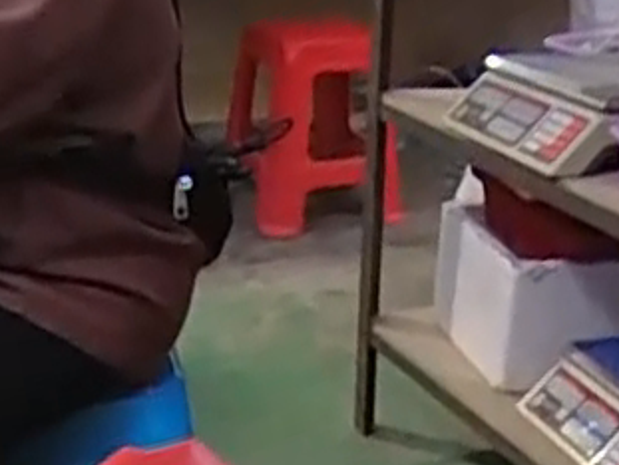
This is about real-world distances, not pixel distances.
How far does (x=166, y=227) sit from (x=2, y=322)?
17.0 cm

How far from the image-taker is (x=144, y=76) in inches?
39.65

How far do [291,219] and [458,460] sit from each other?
885 millimetres

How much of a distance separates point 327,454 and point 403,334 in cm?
22.0

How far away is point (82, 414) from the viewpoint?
107.5 centimetres

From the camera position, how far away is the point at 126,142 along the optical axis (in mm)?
1017

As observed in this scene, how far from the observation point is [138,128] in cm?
102.2

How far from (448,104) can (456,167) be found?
1.232 meters

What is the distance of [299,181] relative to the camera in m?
2.632

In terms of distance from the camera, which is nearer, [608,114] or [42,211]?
[42,211]

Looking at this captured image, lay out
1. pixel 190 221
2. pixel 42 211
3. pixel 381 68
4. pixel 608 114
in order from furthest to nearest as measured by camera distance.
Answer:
pixel 381 68 > pixel 608 114 > pixel 190 221 > pixel 42 211

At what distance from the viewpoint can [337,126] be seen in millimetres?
2786

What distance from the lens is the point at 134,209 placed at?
1059 mm

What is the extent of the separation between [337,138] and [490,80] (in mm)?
1274

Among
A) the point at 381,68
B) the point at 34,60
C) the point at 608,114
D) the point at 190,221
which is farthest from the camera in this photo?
the point at 381,68

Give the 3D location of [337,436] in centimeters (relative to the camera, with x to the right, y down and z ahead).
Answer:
(4.4, 32.5, 193.7)

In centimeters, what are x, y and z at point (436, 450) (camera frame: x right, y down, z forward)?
(20.1, 34.5, 191.2)

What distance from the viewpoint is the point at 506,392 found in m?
1.720

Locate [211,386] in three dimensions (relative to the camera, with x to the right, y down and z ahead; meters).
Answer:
(-0.165, 0.262, 2.079)

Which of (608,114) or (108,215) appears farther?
(608,114)

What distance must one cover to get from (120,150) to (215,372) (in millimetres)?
1143

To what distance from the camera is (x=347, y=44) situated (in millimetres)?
2479

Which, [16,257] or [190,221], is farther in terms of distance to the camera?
[190,221]
